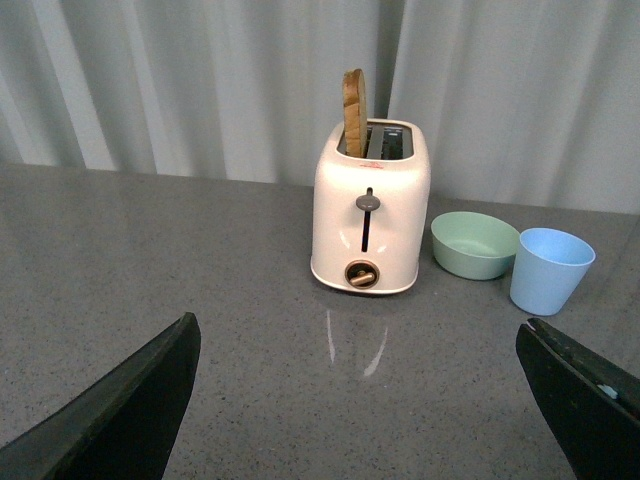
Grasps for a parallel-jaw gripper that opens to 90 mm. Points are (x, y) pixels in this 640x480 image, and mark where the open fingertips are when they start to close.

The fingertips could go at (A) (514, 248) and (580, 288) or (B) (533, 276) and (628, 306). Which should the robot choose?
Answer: A

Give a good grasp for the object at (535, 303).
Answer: [[508, 253], [592, 279]]

